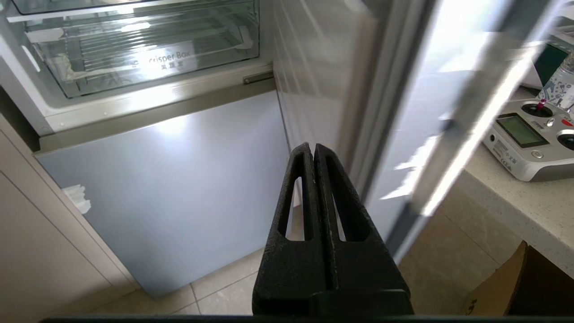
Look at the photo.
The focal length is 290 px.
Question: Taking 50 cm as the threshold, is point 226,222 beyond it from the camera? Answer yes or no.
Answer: Yes.

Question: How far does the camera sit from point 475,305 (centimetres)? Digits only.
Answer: 101

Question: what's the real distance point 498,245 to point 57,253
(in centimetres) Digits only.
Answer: 172

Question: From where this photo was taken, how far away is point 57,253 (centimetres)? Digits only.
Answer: 83

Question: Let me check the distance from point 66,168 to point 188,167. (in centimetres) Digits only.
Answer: 26

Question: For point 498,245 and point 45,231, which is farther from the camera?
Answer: point 498,245

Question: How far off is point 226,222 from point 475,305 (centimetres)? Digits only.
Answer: 92

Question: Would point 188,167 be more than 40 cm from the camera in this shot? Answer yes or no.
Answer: Yes.

